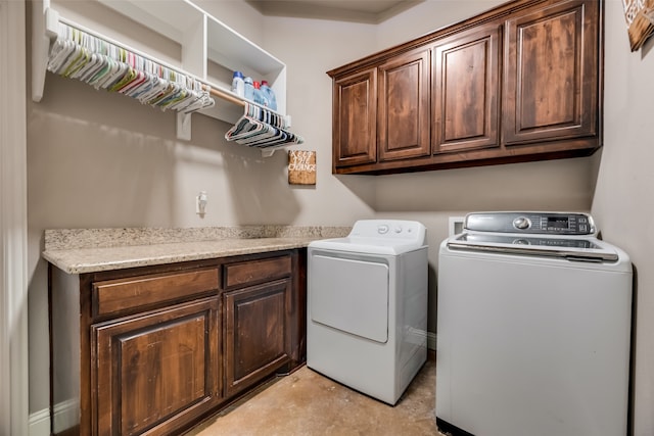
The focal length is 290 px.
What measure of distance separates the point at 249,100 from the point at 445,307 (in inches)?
68.5

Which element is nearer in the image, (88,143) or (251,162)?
(88,143)

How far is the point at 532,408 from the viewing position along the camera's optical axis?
119cm

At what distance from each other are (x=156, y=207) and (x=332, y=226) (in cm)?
140

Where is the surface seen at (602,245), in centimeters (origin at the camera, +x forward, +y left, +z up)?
(124, -119, -12)

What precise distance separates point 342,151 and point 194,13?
1.36 m

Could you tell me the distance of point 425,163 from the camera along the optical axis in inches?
81.3

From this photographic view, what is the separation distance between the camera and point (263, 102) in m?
2.07

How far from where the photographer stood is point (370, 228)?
91.1 inches

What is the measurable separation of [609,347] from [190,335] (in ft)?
5.63

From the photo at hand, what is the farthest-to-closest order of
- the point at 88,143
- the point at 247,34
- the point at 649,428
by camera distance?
1. the point at 247,34
2. the point at 88,143
3. the point at 649,428

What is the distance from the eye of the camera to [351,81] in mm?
2420

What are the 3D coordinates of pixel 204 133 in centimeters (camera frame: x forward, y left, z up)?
(200, 85, 59)

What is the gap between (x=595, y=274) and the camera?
1.08 m

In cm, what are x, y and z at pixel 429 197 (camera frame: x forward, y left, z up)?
(241, -86, 17)

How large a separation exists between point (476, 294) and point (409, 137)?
124 cm

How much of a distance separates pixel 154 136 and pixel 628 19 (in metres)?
2.29

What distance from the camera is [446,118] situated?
6.40 ft

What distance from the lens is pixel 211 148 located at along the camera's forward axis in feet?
6.71

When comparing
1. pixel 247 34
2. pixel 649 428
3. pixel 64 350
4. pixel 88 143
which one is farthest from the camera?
pixel 247 34

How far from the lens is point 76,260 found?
1.12 m

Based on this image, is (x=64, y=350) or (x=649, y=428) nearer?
(x=649, y=428)

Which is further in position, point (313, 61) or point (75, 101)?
point (313, 61)
